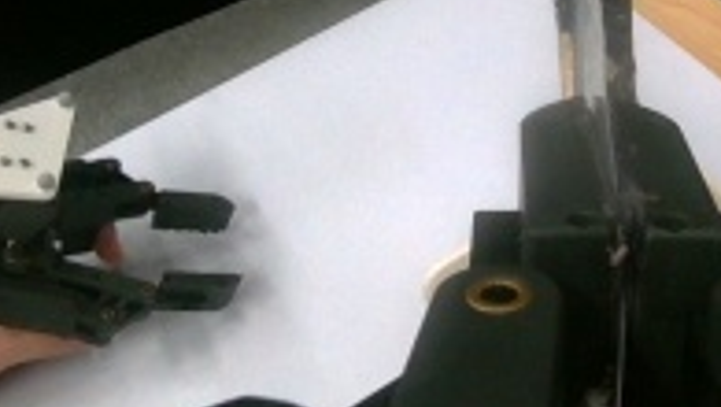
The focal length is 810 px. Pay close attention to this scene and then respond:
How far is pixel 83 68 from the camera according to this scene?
4.953 feet

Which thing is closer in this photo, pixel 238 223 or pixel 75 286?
pixel 75 286

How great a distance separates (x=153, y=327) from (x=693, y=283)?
422 mm

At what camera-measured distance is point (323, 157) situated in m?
0.508

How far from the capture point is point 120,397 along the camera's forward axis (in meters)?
0.450

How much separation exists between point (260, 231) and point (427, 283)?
11.1cm

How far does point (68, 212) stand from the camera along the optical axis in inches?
17.12

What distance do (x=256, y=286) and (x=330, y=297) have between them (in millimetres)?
45

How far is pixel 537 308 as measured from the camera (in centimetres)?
7.0

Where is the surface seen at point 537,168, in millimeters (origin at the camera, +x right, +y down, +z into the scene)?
(20, -4, 89)

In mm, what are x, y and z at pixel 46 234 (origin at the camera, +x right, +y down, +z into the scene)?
(-144, 13, 413)

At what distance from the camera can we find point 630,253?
0.256ft

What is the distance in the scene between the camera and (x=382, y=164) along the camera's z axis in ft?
1.608

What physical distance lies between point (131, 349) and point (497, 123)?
23.7 centimetres

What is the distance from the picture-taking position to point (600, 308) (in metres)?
0.079

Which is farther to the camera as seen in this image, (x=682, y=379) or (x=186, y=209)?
(x=186, y=209)

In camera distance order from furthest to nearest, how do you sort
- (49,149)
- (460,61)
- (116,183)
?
(460,61), (116,183), (49,149)

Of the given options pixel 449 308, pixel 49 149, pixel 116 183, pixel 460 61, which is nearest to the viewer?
pixel 449 308

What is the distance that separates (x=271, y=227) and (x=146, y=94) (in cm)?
107.5

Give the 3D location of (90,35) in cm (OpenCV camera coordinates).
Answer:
(-45.2, -29.1, 145.9)

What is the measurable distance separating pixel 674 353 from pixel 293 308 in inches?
14.95

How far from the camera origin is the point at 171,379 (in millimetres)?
446

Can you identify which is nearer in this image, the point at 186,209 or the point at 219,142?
the point at 186,209
